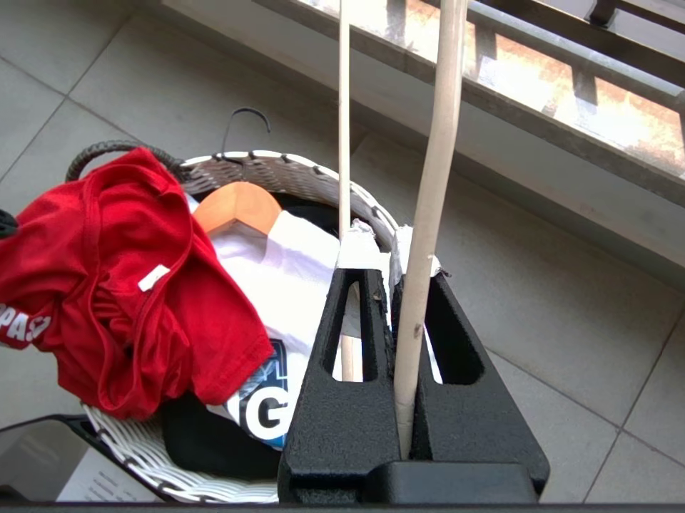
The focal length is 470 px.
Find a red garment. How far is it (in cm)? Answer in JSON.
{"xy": [39, 289], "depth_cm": 40.8}
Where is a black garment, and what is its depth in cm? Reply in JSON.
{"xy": [210, 447], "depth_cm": 44.8}
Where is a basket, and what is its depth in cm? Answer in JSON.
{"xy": [287, 173], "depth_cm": 50.0}
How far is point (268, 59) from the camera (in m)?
0.836
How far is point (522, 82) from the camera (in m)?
0.538
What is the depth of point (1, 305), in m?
0.410
